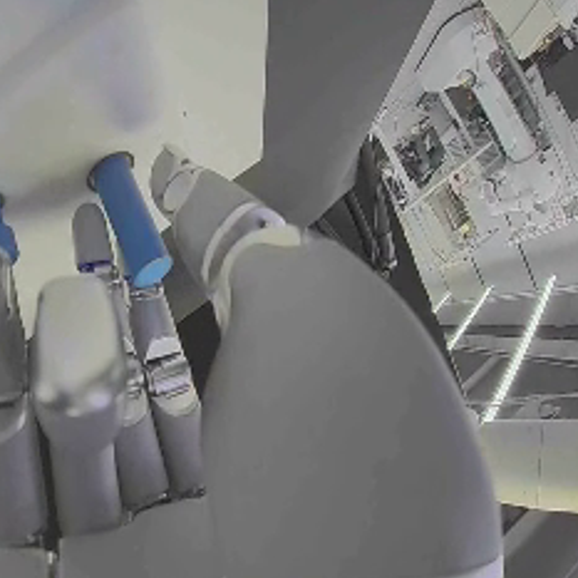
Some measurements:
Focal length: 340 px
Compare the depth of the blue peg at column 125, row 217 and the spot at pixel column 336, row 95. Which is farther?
The spot at pixel column 336, row 95 is more distant.

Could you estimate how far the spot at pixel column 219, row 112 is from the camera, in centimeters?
Estimated at 15.8 cm.

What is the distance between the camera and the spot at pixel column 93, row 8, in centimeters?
The camera is 6.8 cm from the spot at pixel column 93, row 8.

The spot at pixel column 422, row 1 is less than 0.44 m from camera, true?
Yes

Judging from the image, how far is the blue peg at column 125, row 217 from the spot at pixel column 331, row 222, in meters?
It's about 0.623 m.

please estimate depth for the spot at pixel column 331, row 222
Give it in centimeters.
Its depth is about 71.0 cm.

